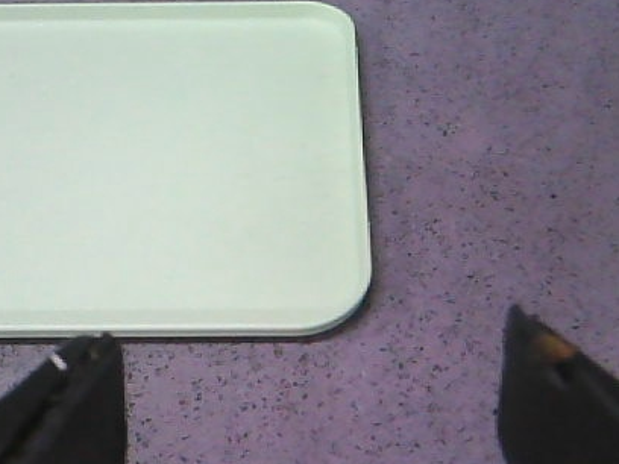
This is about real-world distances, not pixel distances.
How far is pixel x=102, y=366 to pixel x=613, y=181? 0.34m.
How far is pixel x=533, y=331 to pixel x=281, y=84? 0.36m.
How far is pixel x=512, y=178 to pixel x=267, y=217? 0.13m.
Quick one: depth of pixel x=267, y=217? 0.37m.
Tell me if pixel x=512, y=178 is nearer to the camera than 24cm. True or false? False.
